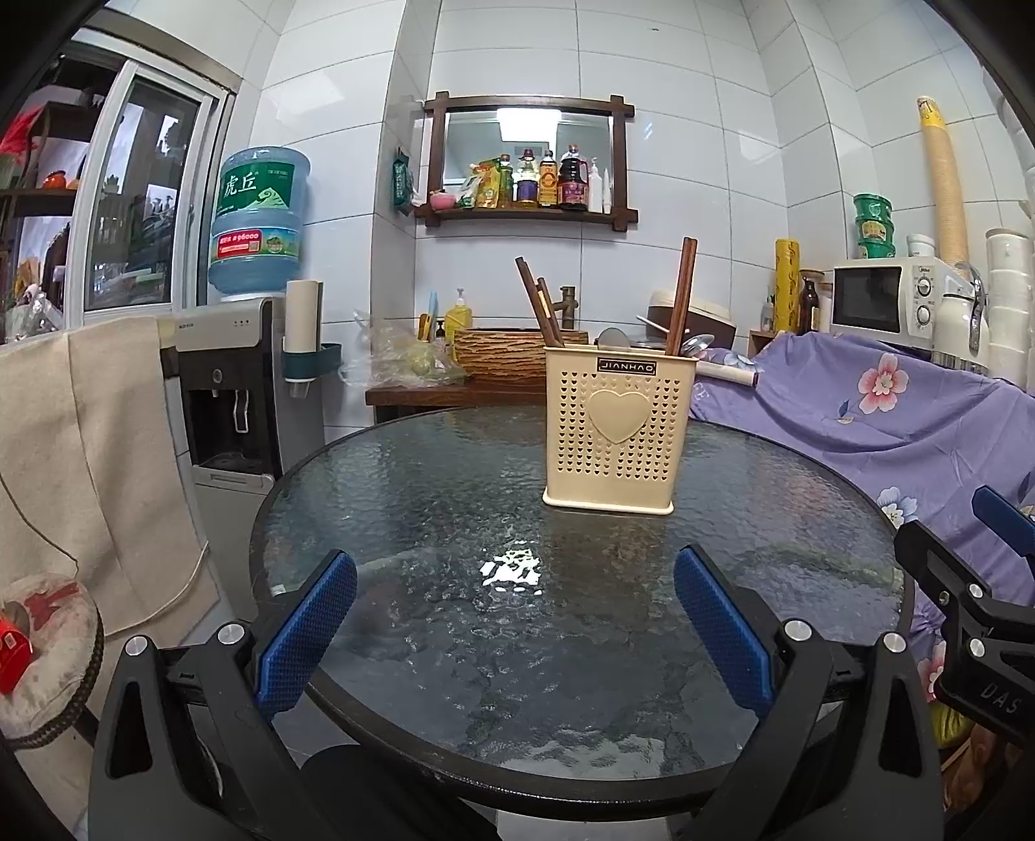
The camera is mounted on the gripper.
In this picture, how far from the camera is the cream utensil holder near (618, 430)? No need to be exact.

36 cm

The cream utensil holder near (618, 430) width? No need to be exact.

13 cm

